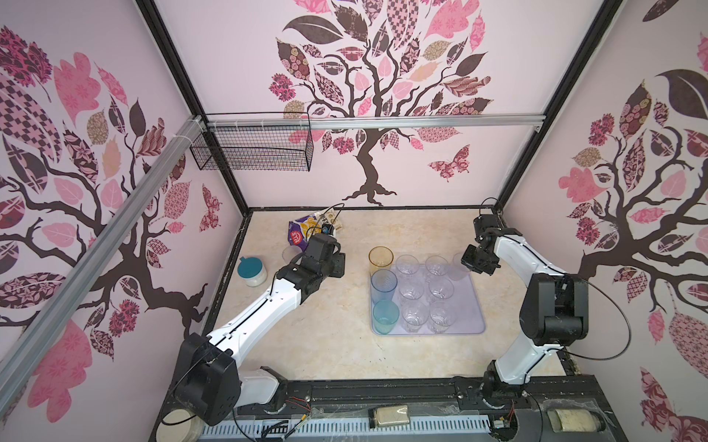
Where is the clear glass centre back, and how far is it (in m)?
(442, 318), 0.893 m
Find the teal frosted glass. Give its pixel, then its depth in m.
(385, 313), 0.897 m
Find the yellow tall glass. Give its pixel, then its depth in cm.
(382, 258), 90.5 cm
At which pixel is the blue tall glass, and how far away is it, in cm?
(381, 289), 81.7 cm
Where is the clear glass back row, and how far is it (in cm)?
(438, 291), 95.6 cm
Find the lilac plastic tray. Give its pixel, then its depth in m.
(423, 299), 0.949 m
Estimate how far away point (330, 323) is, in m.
0.900
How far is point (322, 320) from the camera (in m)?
0.904
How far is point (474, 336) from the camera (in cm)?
87.0
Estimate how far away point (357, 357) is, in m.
0.831
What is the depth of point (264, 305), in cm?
50.0
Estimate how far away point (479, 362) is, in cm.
82.3
